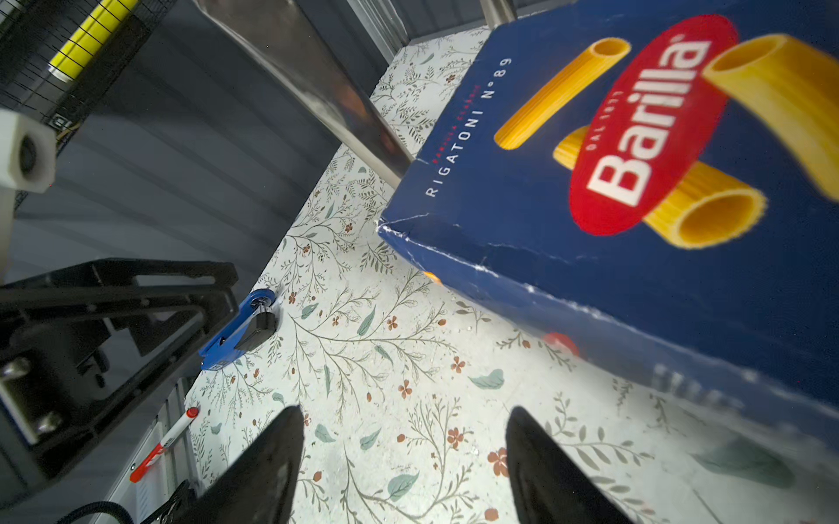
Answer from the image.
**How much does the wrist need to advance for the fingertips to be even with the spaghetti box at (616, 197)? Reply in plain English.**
The gripper's remaining advance to be level with the spaghetti box at (616, 197) is 0.03 m.

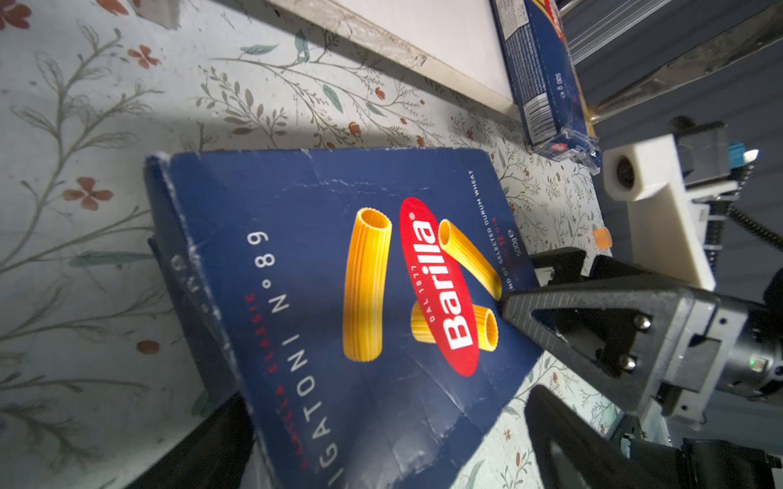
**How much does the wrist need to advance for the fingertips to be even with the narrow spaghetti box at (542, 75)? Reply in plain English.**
The gripper's remaining advance to be level with the narrow spaghetti box at (542, 75) is 0.23 m.

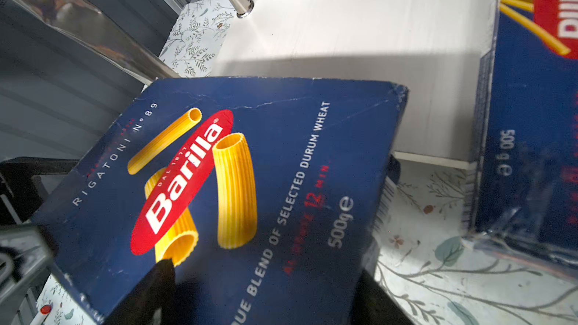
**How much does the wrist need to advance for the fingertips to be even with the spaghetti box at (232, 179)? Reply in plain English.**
The gripper's remaining advance to be level with the spaghetti box at (232, 179) is 0.03 m.

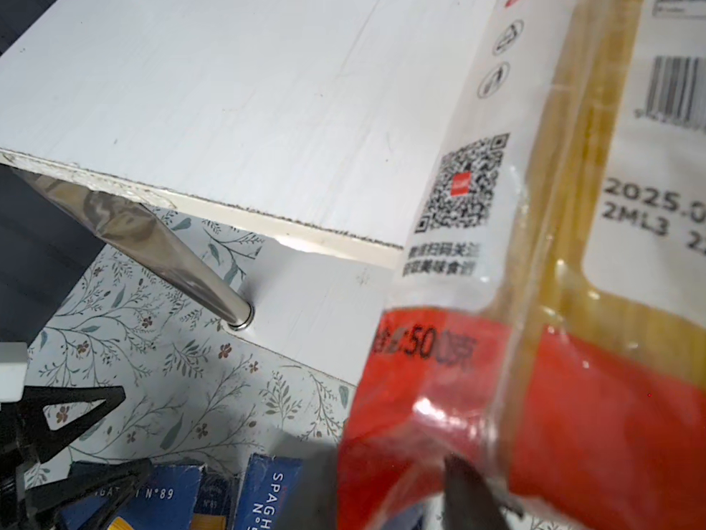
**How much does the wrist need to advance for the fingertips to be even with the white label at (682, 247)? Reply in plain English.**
The gripper's remaining advance to be level with the white label at (682, 247) is 0.01 m.

